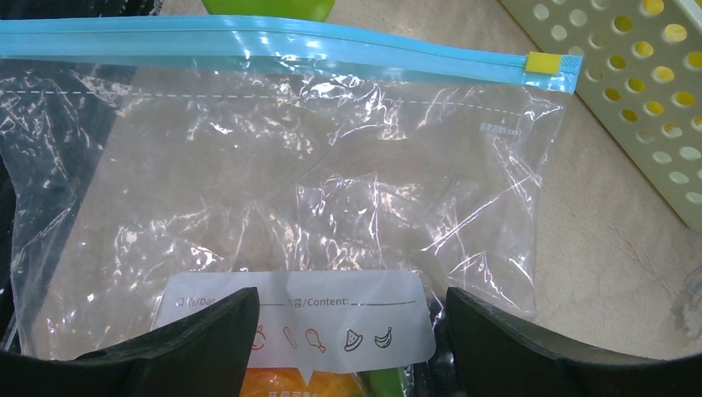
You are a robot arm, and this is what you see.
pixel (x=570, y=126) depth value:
21.7 centimeters
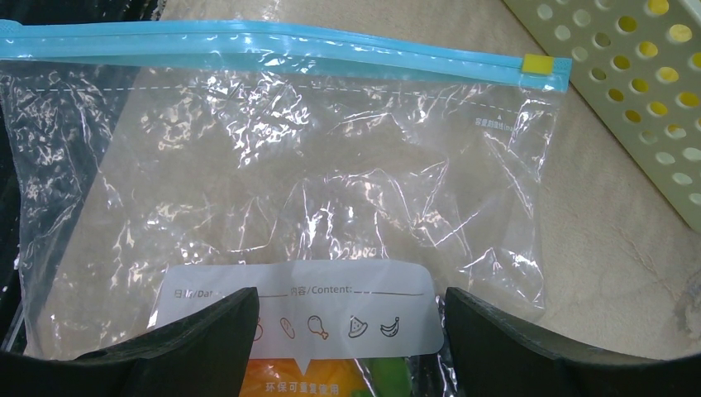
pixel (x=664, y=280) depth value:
21.9 centimeters
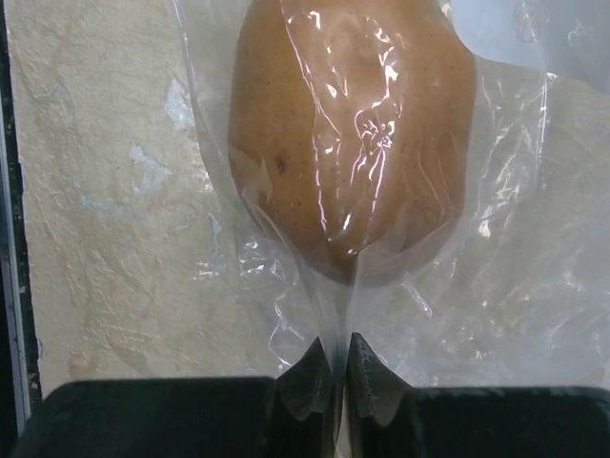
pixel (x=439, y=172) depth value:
10.4 centimeters
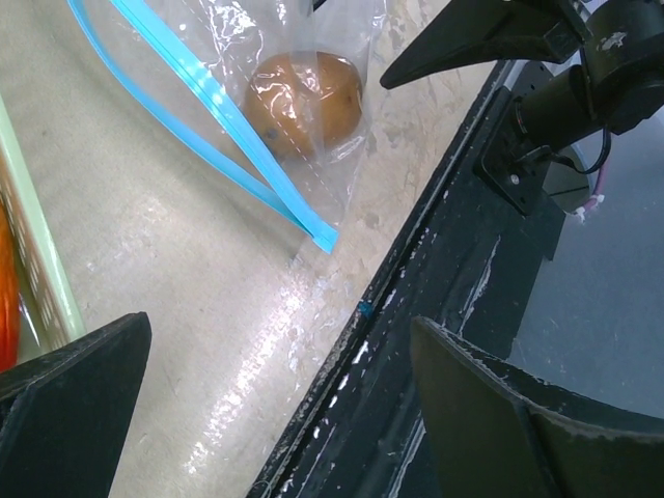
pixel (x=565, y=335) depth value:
39.8 centimeters
